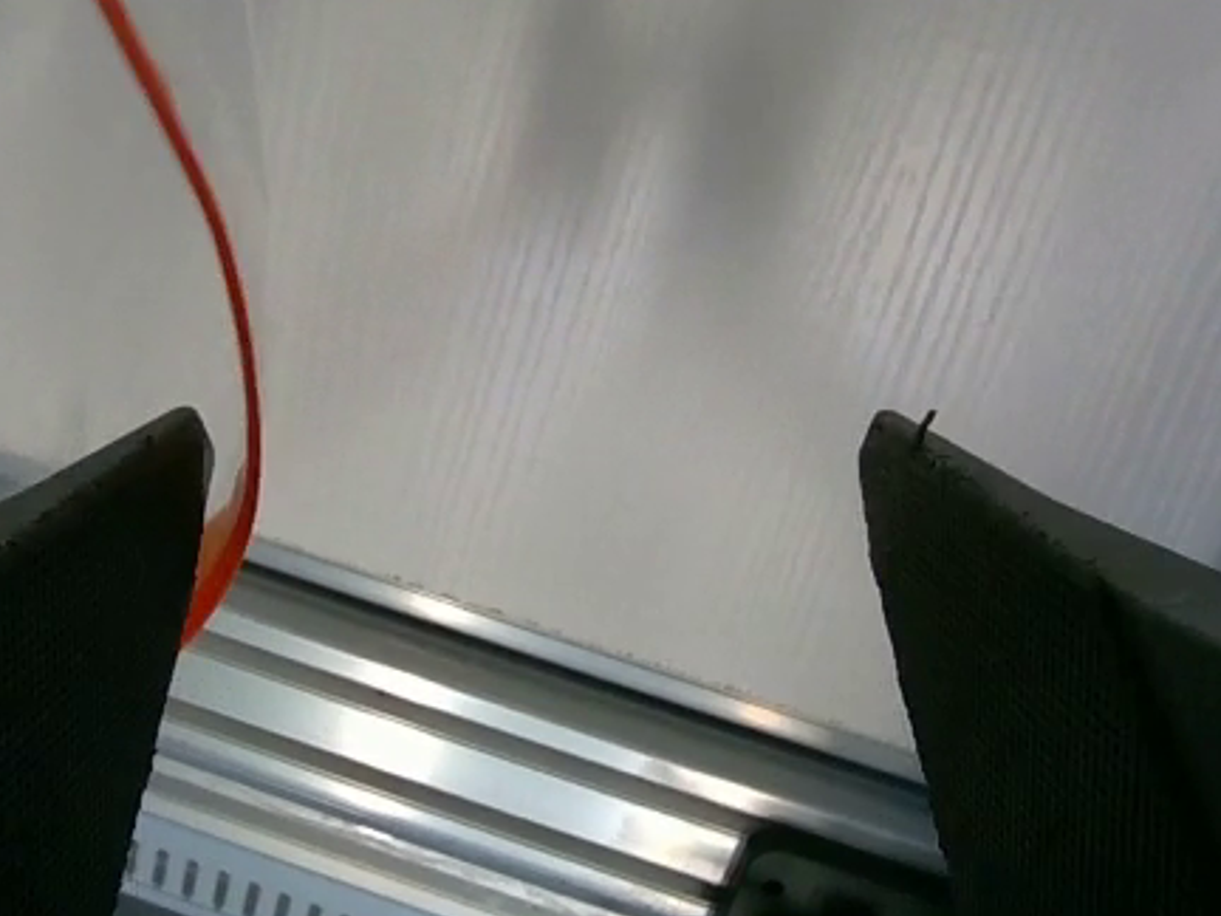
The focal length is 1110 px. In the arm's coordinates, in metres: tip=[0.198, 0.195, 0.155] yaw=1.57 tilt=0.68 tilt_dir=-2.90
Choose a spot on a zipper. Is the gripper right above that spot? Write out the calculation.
Zipper: at (185, 162)
Spot straight below the gripper: (638, 306)
Gap right in the picture ≈ -0.124 m
Gap up in the picture ≈ 0.038 m
Picture right, in the arm's axes = (cos(yaw), sin(yaw)) = (cos(1.57), sin(1.57)) = (0.001, 1.000)
Picture up, in the arm's axes = (-sin(yaw), cos(yaw)) = (-1.000, 0.001)
Move = gap right · picture right + gap up · picture up = -0.124 · (0.001, 1.000) + 0.038 · (-1.000, 0.001) = (-0.038, -0.124) m
Target = tip + move = (0.198, 0.195) + (-0.038, -0.124) = (0.160, 0.071) m
Length of the move = √((-0.038)² + (-0.124)²) = 0.130 m
Lined up (within 0.02 m)? 0.130 ≥ 0.02, so no
